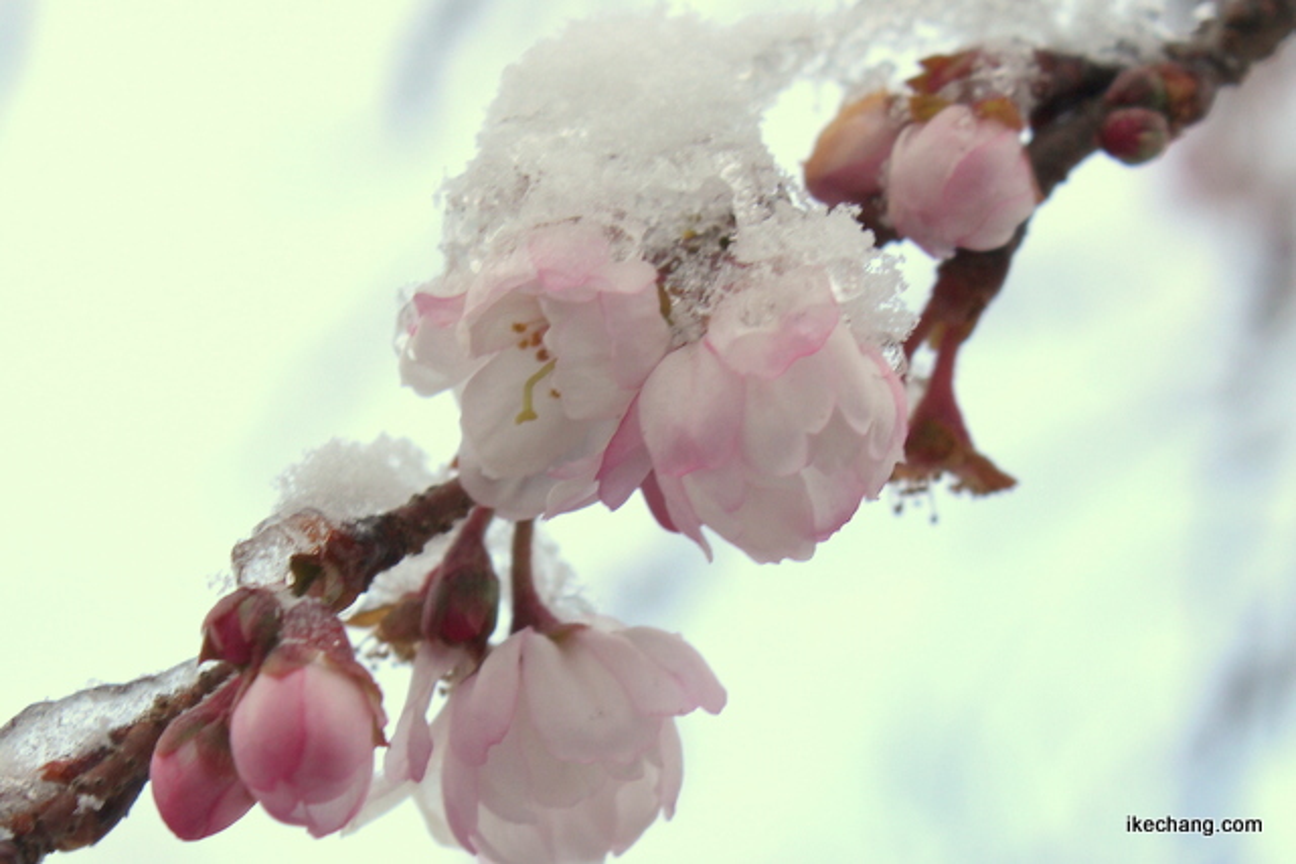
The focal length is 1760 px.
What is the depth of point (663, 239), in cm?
13.2
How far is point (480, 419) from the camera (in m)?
0.137
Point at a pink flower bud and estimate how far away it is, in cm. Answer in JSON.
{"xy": [308, 729], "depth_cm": 12.2}
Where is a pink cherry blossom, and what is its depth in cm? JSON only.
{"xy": [762, 423], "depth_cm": 12.6}
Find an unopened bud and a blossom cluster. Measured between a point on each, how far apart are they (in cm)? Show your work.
Unopened bud: pixel (199, 769), depth ≈ 12.6 cm
Blossom cluster: pixel (657, 393), depth ≈ 12.6 cm
Gap across the image ≈ 4.2 cm
Depth gap = 12.6 - 12.6 = 0.0 cm
Total distance = √(gap across the image² + depth gap²) = √(4.2² + 0.0²) = 4.2 cm
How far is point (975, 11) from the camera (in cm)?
17.8
